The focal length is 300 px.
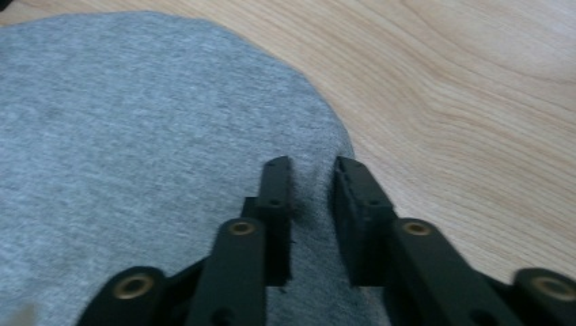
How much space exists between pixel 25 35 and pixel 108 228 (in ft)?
0.258

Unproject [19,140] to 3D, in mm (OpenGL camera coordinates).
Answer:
(-89, 7, -97)

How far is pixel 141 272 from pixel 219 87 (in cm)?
6.2

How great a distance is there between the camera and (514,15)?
131 mm

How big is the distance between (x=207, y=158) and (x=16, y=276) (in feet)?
0.216

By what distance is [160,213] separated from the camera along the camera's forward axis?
0.092 meters

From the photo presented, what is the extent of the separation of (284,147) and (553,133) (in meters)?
0.111

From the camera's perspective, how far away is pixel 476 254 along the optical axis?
109mm

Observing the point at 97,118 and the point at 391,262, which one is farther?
the point at 97,118

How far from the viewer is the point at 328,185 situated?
0.093 metres

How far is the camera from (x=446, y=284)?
2.04 inches

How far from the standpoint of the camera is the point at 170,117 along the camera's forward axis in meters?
0.098

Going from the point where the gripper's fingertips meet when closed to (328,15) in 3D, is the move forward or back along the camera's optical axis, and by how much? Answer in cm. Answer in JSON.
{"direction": "forward", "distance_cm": 2.1}

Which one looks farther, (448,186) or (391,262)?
(448,186)

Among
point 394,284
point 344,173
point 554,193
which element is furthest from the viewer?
point 554,193

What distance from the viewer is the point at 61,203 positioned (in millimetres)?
93

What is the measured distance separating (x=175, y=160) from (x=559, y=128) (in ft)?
0.487

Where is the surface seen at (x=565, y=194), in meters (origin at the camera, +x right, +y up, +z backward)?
(0.107, -0.012, -0.113)

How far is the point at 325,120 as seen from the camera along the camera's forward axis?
96 mm

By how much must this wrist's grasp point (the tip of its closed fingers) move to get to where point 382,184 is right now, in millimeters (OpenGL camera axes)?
(28, -2, -3)

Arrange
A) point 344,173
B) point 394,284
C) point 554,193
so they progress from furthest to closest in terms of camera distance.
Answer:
point 554,193 → point 344,173 → point 394,284

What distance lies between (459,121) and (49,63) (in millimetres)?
157

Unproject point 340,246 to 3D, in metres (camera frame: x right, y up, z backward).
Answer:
(0.015, -0.024, -0.085)

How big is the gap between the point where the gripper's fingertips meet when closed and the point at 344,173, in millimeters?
26

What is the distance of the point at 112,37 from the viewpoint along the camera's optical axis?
10.5 cm

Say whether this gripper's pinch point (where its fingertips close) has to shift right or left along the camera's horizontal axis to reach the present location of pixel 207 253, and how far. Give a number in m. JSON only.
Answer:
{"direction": "left", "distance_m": 0.033}
